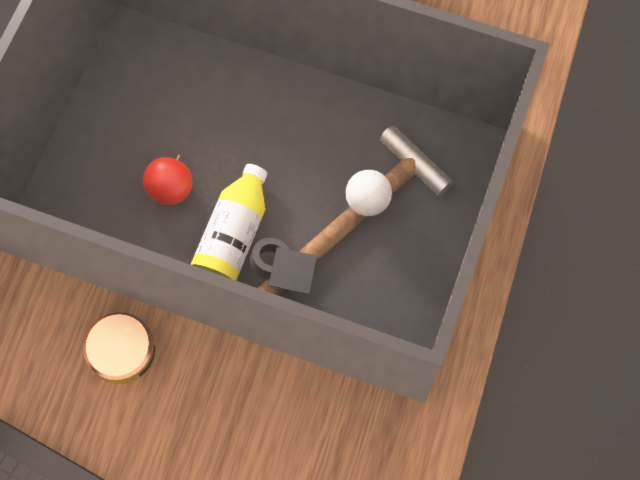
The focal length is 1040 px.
- What's the depth of the ball located at (368, 193) in this frame (m)?
= 1.29
- What is the depth value of the tile located at (292, 270) (m)?
= 1.29
- I need to know if the spot at pixel (636, 442) is closer than 1 metre to the camera. (yes/no)
= No
- What is the distance between the tile located at (292, 270) and the bottle located at (233, 225), measured point to point (m)?
= 0.09
- Give me the range from the camera to the spot at pixel (431, 419). (Unit: m)
= 1.28
- Determine the distance from the spot at pixel (489, 13) to the spot at pixel (240, 386). (Unit: m)
= 0.62
- What's the straight distance from the can located at (119, 348) over to the ball located at (368, 193) (m)?
= 0.36
- Work out how far the bottle located at (233, 225) is from the camera's viewpoint. (Unit: m)
= 1.30
